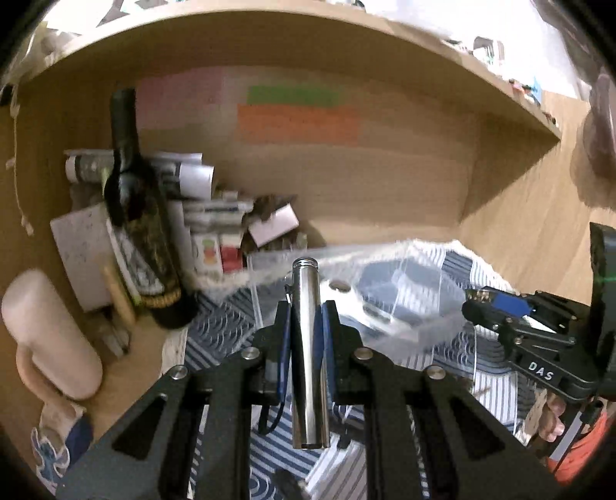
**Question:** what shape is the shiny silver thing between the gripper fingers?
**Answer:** a long, thin cylinder

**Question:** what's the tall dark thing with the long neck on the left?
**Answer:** a wine bottle

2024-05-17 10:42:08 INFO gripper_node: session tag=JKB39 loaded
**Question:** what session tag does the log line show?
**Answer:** The session tag in the log is JKB39.

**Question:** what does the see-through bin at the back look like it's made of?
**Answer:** clear plastic

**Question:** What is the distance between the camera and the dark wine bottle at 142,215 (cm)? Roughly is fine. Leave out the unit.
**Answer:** 19

